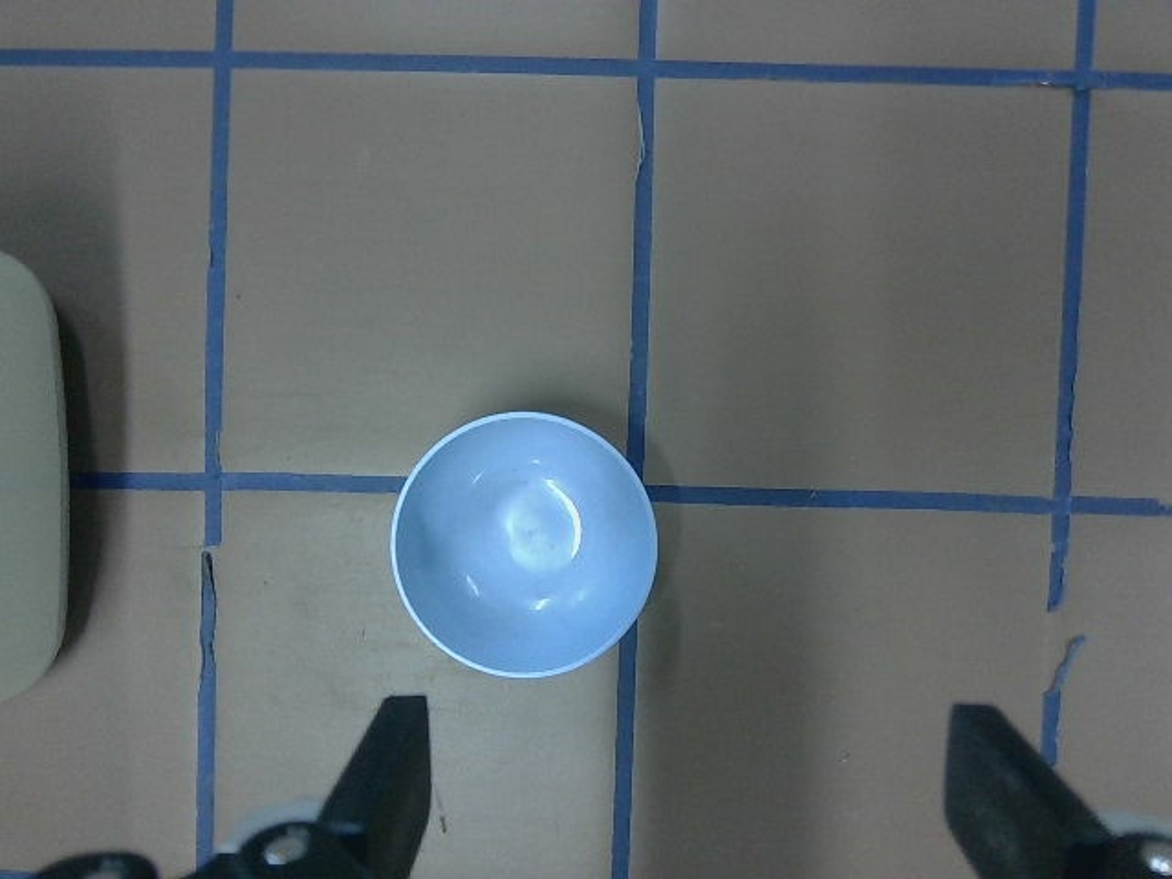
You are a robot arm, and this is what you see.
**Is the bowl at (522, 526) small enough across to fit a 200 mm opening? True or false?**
true

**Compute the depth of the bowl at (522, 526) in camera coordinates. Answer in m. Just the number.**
0.489

